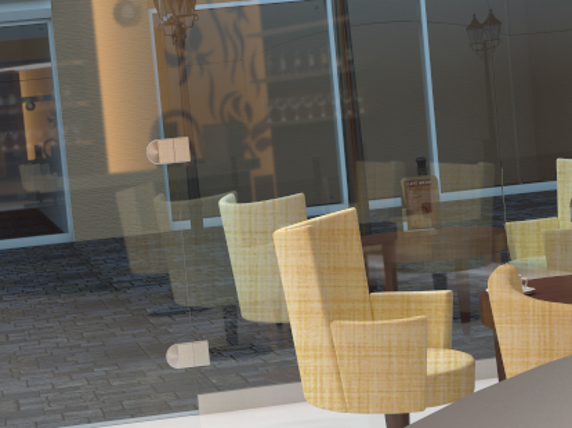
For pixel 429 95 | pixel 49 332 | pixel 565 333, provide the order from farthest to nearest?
pixel 429 95 → pixel 49 332 → pixel 565 333

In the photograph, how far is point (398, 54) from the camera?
6.15m

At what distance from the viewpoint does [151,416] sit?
19.5 feet

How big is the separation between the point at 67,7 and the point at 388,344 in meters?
2.49

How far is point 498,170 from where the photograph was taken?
631 cm

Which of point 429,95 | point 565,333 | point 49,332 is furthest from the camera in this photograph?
point 429,95

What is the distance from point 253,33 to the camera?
19.6ft

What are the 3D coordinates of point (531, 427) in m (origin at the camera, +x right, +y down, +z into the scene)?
(0.20, 0.18, 1.05)

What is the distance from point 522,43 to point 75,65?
2.24 m

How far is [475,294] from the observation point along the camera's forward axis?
6.31m

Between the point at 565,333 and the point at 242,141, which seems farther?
the point at 242,141

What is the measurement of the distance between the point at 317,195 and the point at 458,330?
1.00 metres

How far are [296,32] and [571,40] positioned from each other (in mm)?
1410

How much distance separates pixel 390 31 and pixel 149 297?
1.76 meters

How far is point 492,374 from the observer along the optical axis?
6.34 m

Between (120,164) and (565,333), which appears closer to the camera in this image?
(565,333)

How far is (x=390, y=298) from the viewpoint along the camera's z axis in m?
4.89

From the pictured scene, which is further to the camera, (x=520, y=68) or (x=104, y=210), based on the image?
(x=520, y=68)

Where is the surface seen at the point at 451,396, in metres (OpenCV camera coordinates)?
(0.57, 0.64, 4.38)

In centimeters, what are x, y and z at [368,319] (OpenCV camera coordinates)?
(32, 42, 489)

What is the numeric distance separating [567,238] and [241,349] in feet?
5.77

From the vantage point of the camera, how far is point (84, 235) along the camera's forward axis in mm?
5811

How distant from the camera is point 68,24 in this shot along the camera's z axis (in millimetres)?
5745
